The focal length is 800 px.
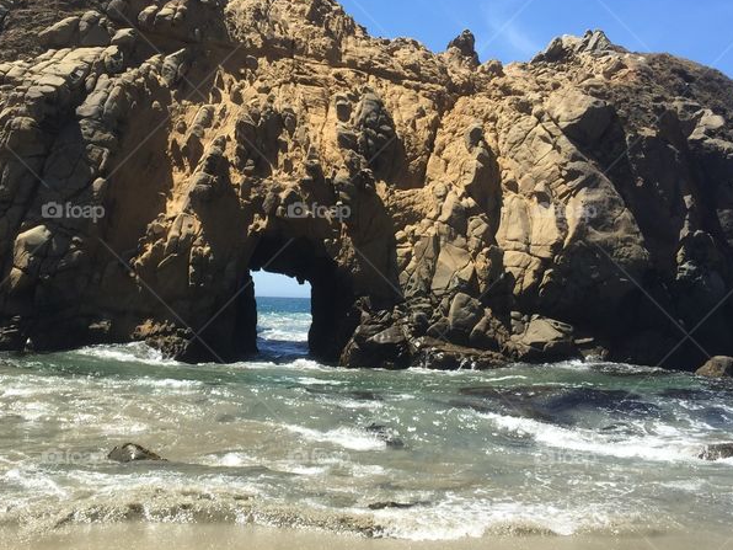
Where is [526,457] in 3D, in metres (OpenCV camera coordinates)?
(2.27, 2.59, 11.66)

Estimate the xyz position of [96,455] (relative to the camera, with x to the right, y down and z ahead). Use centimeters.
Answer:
(-348, 234, 1005)

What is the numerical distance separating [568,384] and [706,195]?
13.0 meters

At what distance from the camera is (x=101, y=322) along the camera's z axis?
21.3 meters

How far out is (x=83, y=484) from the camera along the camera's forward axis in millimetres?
8585

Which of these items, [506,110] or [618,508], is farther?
[506,110]

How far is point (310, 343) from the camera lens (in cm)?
2647

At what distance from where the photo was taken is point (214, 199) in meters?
21.8

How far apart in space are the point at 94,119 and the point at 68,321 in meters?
5.74

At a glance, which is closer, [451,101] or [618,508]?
[618,508]

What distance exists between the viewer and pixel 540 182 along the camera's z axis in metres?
24.9

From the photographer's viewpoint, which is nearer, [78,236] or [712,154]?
[78,236]

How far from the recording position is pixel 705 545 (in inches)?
318

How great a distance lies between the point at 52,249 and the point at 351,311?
8.50m

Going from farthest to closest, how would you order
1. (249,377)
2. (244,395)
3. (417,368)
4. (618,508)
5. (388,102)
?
1. (388,102)
2. (417,368)
3. (249,377)
4. (244,395)
5. (618,508)

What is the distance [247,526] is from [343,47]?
2353 cm

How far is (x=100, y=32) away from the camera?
23851 millimetres

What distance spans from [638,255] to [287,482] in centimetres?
1748

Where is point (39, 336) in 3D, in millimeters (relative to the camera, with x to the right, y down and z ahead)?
(-8798, 1662, 20809)

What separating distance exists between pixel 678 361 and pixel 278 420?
52.3ft

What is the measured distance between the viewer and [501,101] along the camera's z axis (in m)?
27.8

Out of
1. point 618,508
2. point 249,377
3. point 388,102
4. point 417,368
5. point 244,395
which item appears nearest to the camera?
point 618,508

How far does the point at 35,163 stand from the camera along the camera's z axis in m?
21.2
